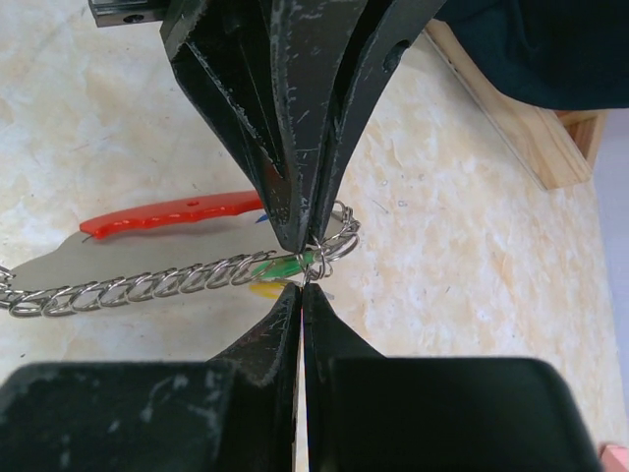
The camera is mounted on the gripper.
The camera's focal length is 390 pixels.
To get to the green-capped key at (280, 266), does the wooden rack at (501, 109) need to travel up or down in the frame?
(A) down
(B) up
A

Do the gripper's fingertips sit more than 0.17m away from the red tag at (178, 210), measured in a straight line?
(A) Yes
(B) No
B

Relative to the wooden rack at (501, 109), is the gripper on the right?
(A) No
(B) Yes
A

Pick right or left: which side of the green-capped key at (280, 266) is the red tag at (178, 210) on in the image?
(A) right
(B) left
B

Would the fingertips overshoot the wooden rack at (501, 109) if the gripper advanced 0.1m?
(A) No
(B) Yes
A

If the robot picked up the green-capped key at (280, 266) and set it down at the wooden rack at (501, 109), would the object move farther from the camera or closer to the camera?
(A) closer
(B) farther
B

